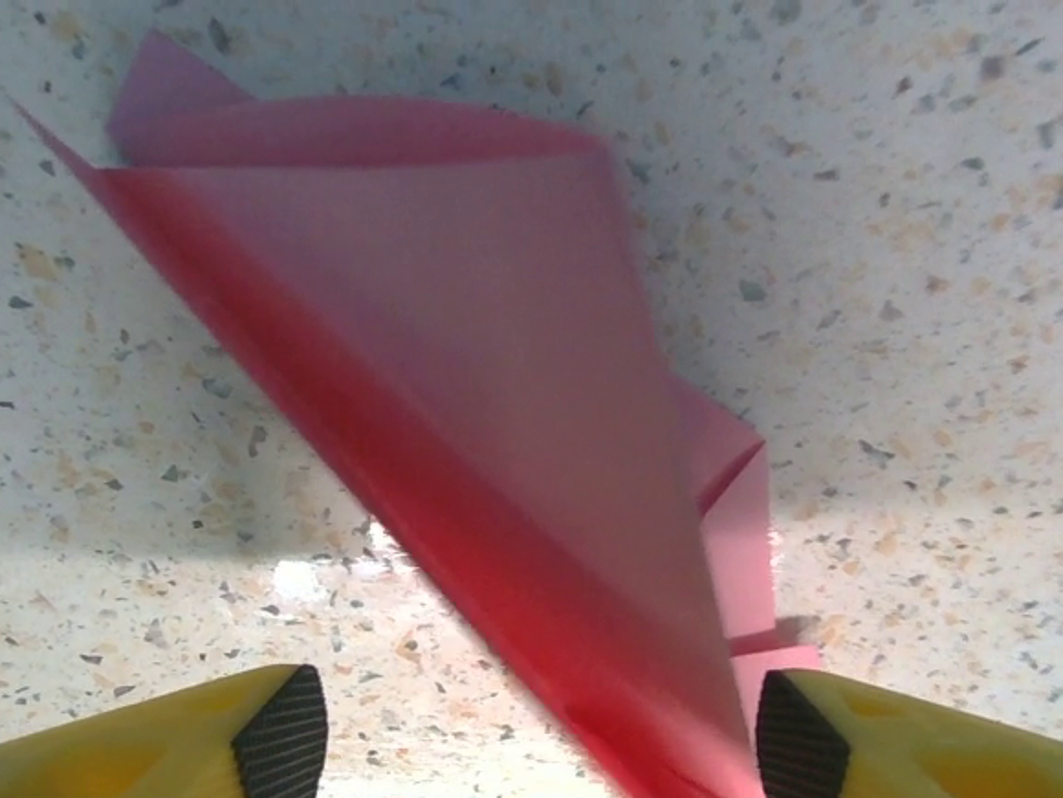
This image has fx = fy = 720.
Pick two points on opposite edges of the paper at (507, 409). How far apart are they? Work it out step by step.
Actual span ≈ 5.2 cm
Opposite edges: (381, 521), (642, 291)
Span in the image = √((642 − 381)² + (521 − 291)²) = 348 px
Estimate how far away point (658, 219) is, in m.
0.10
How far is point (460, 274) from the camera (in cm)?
9.5
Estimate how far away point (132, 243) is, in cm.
9.2
